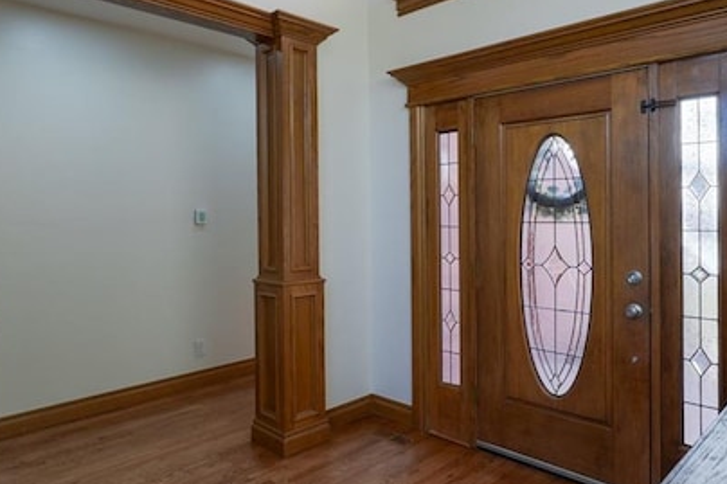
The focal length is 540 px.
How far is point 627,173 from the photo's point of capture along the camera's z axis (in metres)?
2.53

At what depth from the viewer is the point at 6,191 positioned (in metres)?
3.43

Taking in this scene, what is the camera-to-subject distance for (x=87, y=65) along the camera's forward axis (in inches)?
147

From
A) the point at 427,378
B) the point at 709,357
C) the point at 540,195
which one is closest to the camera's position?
the point at 709,357

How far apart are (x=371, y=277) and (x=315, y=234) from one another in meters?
0.62

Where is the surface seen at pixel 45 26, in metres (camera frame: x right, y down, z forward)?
(-2.13, -1.45, 3.54)

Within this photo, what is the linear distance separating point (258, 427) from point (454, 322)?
1348 millimetres

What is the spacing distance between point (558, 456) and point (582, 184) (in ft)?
4.63

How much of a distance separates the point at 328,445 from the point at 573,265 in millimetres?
1751

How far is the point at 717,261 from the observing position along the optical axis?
2.31 meters

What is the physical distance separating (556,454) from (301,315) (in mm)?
1569

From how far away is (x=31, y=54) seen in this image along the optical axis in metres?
3.48

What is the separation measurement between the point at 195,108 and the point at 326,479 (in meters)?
3.01

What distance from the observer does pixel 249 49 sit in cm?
451

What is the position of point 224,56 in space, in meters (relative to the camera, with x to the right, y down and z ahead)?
(-1.19, -1.59, 4.52)

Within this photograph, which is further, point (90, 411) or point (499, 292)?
point (90, 411)

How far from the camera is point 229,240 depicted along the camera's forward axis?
15.1ft

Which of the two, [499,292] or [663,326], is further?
[499,292]

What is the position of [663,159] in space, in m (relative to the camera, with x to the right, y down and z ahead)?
(1.35, -0.38, 2.42)

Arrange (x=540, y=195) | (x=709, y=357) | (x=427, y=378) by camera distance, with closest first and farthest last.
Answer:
(x=709, y=357) < (x=540, y=195) < (x=427, y=378)

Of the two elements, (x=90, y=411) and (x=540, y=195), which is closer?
(x=540, y=195)

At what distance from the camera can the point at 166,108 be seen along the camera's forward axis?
13.7 ft

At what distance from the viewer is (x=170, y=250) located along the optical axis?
13.9 feet
